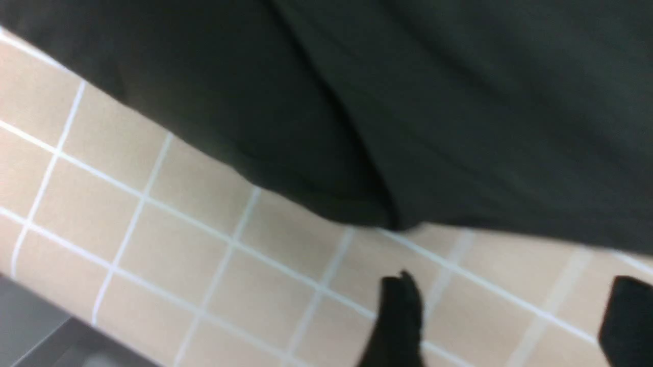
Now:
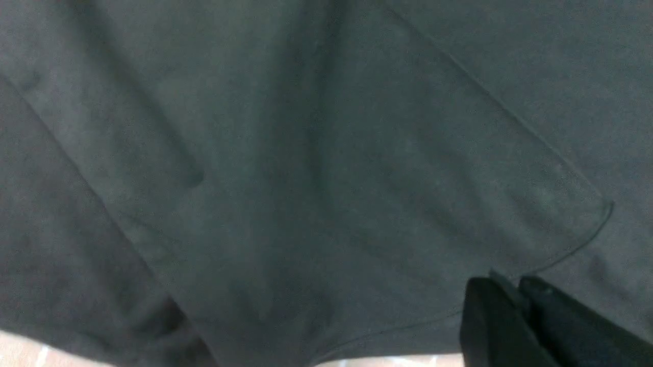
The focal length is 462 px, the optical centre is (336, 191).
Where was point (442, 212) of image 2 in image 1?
out of view
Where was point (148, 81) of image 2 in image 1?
out of view
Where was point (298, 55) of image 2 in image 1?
out of view
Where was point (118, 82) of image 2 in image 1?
out of view
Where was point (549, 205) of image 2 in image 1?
out of view
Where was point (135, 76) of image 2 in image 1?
out of view
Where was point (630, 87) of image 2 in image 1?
out of view
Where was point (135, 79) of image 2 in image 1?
out of view
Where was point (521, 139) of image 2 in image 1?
out of view
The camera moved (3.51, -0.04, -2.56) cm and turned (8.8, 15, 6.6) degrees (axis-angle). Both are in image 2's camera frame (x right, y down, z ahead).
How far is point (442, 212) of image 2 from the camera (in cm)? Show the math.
In image 1: out of view, so can't triangulate
Depth by eye ~ 25.6 cm
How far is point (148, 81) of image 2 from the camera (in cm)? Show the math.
In image 1: out of view, so can't triangulate
Depth by eye ~ 23.0 cm
